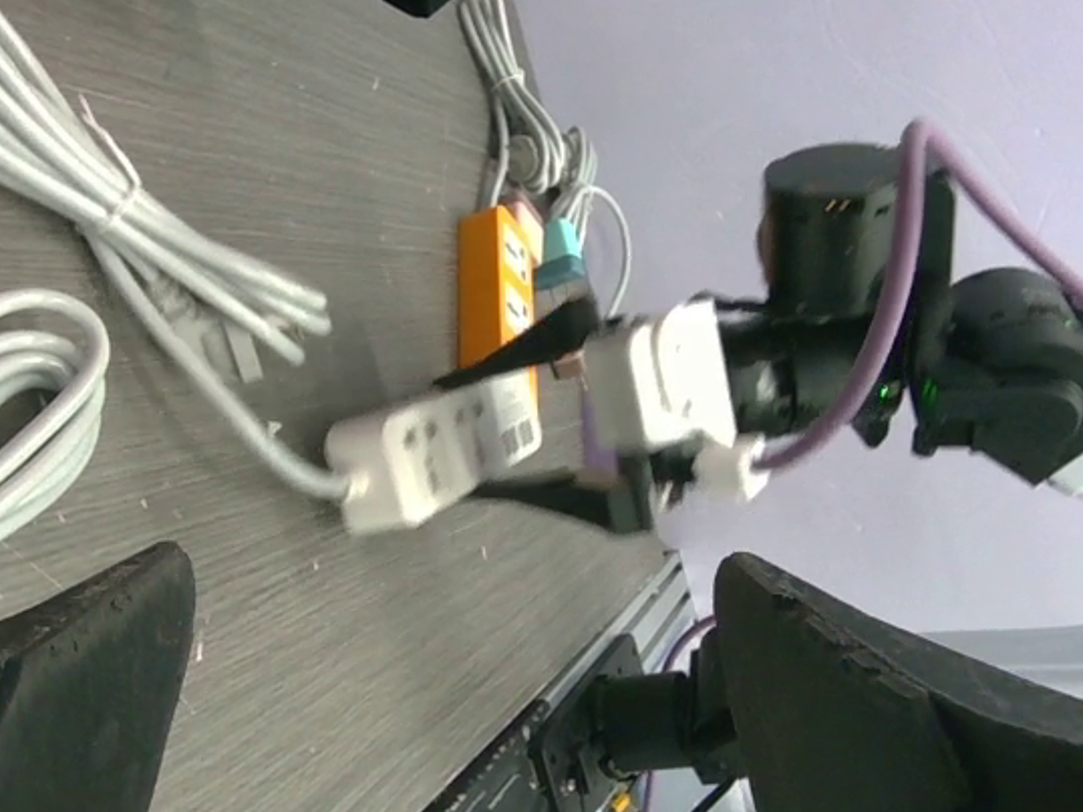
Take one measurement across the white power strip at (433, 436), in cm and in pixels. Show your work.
True size: about 5.1 cm
Edge pixels: (421, 398), (454, 502)
Apparent size = sqrt((454 - 421)^2 + (502 - 398)^2) = 109 px
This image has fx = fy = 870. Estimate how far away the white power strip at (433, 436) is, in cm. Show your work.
Depth = focal length * true size / apparent size = 870 * 5.1 / 109 = 40.7 cm
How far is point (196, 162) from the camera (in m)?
0.376
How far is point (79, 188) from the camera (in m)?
0.293
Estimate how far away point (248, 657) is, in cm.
33.7
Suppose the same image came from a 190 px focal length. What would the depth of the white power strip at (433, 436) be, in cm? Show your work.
Depth = focal length * true size / apparent size = 190 * 5.1 / 109 = 8.9 cm
